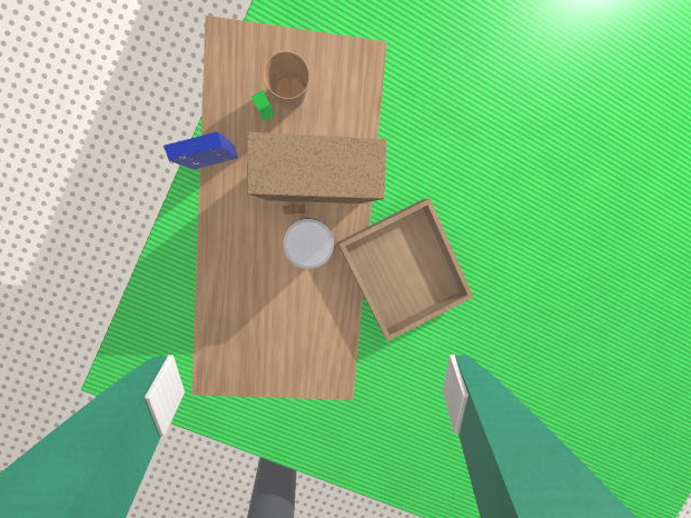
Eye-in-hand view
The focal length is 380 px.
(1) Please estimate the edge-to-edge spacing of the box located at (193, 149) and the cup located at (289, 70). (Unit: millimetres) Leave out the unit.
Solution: 86
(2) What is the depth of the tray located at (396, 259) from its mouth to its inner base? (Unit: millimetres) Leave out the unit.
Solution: 33
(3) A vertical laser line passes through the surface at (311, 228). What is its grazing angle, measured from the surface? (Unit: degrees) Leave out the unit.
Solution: 88
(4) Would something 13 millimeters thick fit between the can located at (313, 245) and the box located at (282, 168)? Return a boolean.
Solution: True
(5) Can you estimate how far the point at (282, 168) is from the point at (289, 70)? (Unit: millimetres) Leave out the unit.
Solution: 235
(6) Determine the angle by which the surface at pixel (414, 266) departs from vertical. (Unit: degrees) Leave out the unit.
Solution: 90
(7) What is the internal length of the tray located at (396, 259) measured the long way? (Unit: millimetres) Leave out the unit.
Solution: 160
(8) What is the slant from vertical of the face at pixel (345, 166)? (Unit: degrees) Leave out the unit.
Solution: 90
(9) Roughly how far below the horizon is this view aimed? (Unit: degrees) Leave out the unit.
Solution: 82
